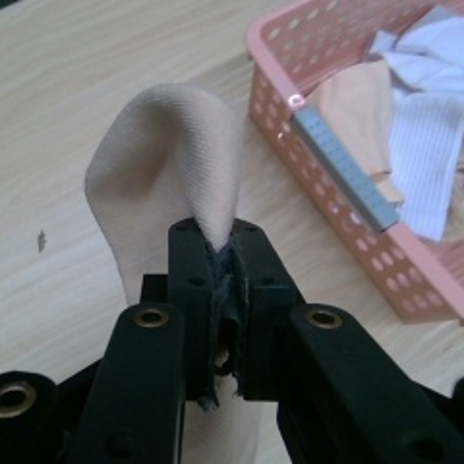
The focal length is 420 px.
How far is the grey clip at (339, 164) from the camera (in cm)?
22.3
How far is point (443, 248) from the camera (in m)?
0.285
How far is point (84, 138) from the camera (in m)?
0.329
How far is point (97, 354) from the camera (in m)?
0.276
